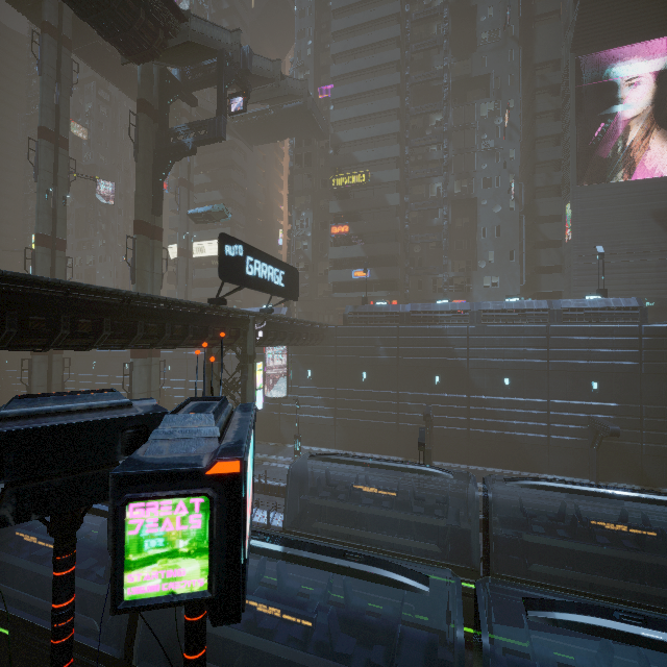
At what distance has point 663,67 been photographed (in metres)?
35.6

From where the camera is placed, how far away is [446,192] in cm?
3959

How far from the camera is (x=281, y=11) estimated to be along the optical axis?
57.1 m

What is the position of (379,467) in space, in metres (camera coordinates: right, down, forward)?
(2.01, 5.81, 14.48)

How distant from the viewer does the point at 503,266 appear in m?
39.4

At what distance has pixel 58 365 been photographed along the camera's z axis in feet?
94.9

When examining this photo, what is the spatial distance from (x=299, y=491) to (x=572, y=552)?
11632 millimetres

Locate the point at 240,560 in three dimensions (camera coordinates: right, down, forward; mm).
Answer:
(-872, 2120, 3119)

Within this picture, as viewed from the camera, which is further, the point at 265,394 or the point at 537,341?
the point at 265,394

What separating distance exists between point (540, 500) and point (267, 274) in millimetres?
22851

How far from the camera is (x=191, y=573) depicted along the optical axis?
9.95 ft

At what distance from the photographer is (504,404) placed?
2767cm

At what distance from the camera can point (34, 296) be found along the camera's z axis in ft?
30.7

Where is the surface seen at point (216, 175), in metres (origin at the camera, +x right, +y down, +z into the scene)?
(-18.16, -24.46, 51.66)

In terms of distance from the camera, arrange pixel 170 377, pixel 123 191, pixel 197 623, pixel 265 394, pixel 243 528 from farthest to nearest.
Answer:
pixel 123 191, pixel 170 377, pixel 265 394, pixel 197 623, pixel 243 528

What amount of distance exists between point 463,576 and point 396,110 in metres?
46.6

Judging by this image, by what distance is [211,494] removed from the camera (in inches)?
120

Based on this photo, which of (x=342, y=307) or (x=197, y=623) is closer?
(x=197, y=623)

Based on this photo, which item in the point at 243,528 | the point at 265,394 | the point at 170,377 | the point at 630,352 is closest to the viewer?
the point at 243,528

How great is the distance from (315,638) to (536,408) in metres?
25.2

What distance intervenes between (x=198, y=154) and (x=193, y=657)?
6368 cm

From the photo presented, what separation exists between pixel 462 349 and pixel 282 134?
1457 inches
